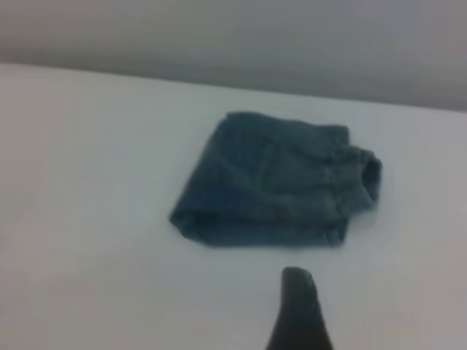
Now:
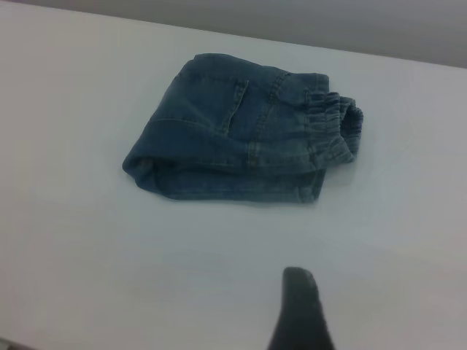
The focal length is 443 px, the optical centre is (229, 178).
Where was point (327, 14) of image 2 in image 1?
[345, 69]
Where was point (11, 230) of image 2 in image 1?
[77, 279]
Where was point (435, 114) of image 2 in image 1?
[450, 161]
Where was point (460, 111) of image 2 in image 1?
out of view
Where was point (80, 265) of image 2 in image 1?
[138, 310]
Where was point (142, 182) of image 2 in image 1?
[187, 232]
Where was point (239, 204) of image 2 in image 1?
[274, 251]
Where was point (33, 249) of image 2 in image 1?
[98, 296]
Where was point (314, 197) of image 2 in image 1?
[341, 241]
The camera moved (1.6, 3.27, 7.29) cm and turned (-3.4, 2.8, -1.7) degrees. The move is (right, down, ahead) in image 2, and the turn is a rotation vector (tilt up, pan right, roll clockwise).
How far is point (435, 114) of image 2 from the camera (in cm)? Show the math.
Same point in image 1: (450, 161)
Lens distortion: small
Without the rotation = (450, 161) rotated by (3.4, -2.8, 1.7) degrees = (425, 141)
Disparity in y = 141 - 114 = 27 px
Pixels from centre = 141 - 178 = -37 px
Depth = (focal length · move down - pixels from centre · move ahead) / disparity = (443 · 3.27 - (-37) · 7.29) / 27 = (1448.61 - (-269.73)) / 27 = 1718.34 / 27 = 63.6 cm
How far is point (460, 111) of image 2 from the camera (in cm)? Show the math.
Same point in image 1: out of view, so can't triangulate
Estimated depth ≈ 63.0 cm
